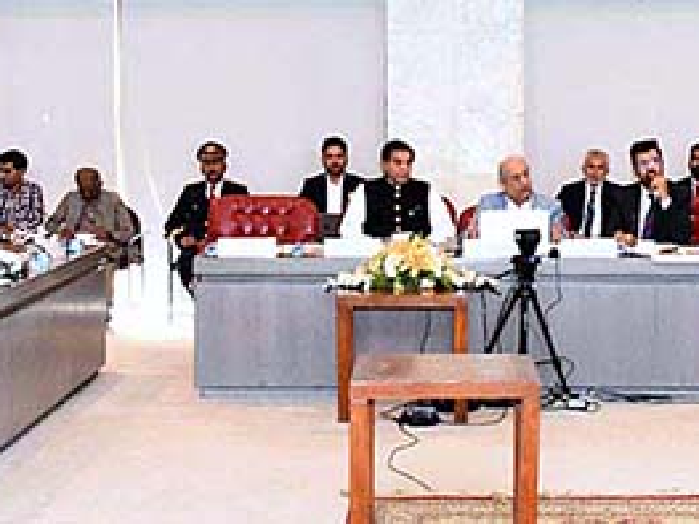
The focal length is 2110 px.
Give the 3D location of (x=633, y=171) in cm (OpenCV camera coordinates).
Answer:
(166, -53, 1229)

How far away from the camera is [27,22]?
41.5ft

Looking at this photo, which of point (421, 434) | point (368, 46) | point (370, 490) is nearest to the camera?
point (370, 490)

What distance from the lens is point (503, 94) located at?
12007 mm

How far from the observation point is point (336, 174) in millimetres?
11379

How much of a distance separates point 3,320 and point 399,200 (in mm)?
3475

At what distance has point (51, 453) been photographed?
733cm

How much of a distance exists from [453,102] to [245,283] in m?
3.64

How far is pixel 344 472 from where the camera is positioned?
687 centimetres

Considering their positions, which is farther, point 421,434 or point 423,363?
point 421,434

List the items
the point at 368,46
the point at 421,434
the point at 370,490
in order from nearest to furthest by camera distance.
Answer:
1. the point at 370,490
2. the point at 421,434
3. the point at 368,46

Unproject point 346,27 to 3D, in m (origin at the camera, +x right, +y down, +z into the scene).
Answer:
(-0.02, -1.39, 12.52)

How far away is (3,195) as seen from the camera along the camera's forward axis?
11.9 m

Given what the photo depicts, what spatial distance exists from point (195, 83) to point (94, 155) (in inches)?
29.4

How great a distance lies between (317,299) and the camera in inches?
341

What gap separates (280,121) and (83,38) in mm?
1280

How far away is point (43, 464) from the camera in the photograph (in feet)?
23.3

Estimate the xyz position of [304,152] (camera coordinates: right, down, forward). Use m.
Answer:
(-0.27, -0.65, 12.63)

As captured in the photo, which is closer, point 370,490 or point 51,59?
point 370,490

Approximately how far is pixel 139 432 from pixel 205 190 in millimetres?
3996

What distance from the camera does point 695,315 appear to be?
854cm

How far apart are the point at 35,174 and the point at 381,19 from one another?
227cm

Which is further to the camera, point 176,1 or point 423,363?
point 176,1
